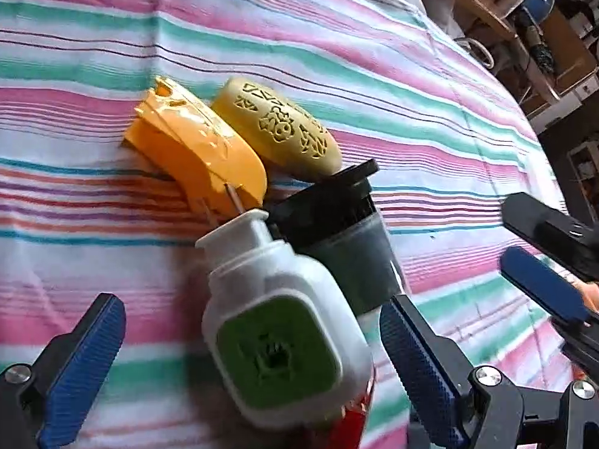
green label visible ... Yep
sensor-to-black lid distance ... 6in
